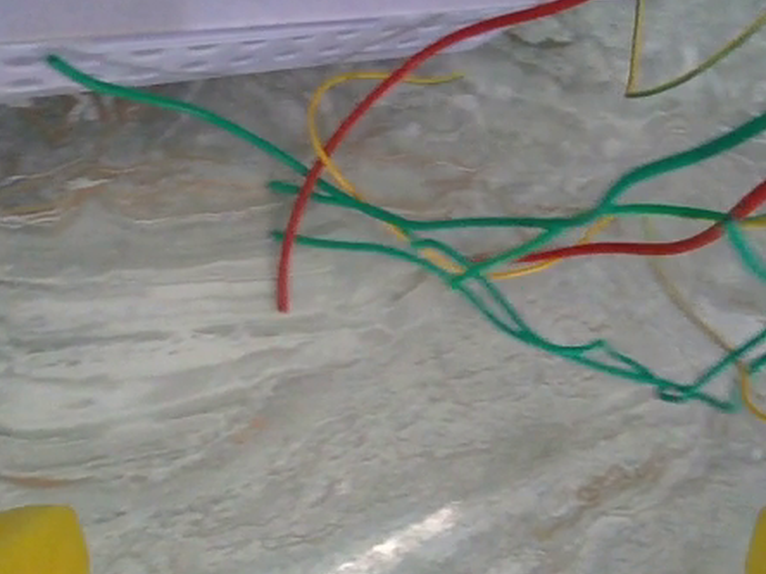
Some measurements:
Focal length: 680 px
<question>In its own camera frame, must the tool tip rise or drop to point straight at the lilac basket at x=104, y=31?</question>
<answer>up</answer>
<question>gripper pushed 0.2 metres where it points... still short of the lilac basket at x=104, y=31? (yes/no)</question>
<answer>No</answer>
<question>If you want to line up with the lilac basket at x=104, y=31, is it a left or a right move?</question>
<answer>left</answer>
